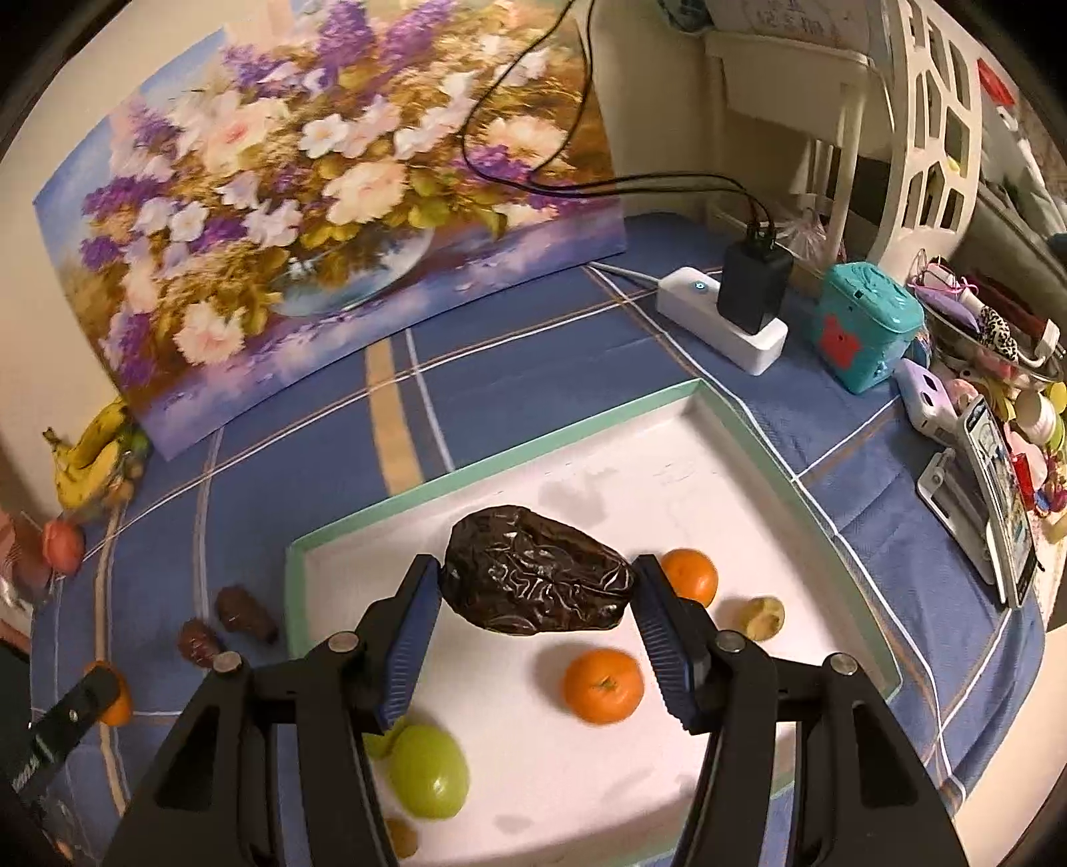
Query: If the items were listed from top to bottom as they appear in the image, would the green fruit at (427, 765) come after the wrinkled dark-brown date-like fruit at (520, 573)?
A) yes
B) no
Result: A) yes
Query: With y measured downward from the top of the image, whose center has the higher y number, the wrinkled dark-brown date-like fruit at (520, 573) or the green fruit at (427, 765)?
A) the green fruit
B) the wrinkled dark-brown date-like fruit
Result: A) the green fruit
